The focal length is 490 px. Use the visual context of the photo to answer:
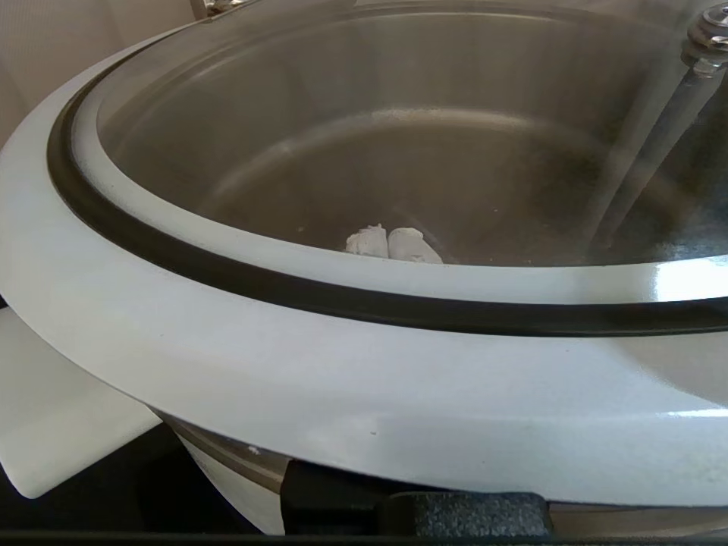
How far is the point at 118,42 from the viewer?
341 millimetres

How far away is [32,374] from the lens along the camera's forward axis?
0.154 meters

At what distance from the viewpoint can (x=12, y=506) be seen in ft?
0.698

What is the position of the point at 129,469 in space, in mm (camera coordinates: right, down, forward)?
(-110, 92, 224)

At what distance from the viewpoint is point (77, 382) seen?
15.5cm

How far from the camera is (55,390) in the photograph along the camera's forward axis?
152mm

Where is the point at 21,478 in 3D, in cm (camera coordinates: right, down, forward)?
(-10.3, 6.2, 14.2)

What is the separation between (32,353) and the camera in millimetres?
159

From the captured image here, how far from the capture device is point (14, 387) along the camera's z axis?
15.1cm

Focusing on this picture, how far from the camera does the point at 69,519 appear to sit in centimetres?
20.9

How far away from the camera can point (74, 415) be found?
0.493 ft
